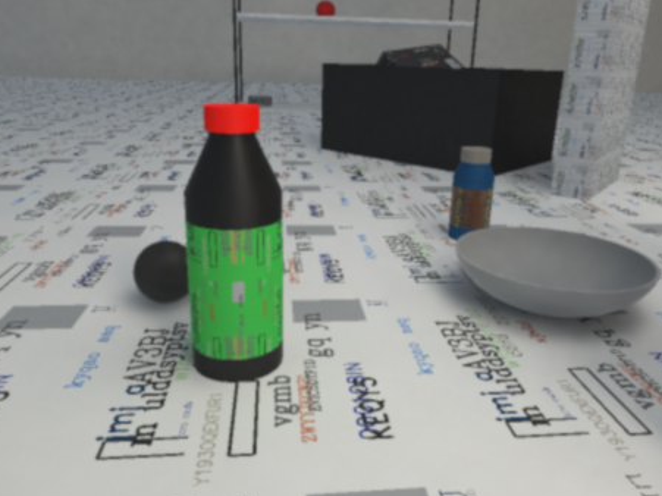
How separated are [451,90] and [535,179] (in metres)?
0.20

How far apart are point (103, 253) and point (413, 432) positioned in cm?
36.2

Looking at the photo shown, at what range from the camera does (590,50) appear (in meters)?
0.73

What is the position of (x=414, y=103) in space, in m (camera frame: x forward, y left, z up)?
(0.970, -0.146, 0.253)

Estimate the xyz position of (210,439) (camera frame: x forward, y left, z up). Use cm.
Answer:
(27.8, 5.9, -9.4)

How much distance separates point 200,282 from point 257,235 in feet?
0.14

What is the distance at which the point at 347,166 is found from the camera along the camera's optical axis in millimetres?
974

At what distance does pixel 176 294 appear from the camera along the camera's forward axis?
1.348ft

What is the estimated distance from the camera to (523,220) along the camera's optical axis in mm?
668

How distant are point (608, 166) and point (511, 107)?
17.9cm

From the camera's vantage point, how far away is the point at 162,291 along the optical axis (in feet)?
1.33

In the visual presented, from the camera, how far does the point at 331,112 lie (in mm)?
1108

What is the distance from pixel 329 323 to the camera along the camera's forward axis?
400mm

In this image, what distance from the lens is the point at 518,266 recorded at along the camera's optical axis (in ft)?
1.62

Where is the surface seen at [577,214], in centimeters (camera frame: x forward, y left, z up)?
(70.1, -31.2, 4.2)

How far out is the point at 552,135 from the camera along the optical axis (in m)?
1.06
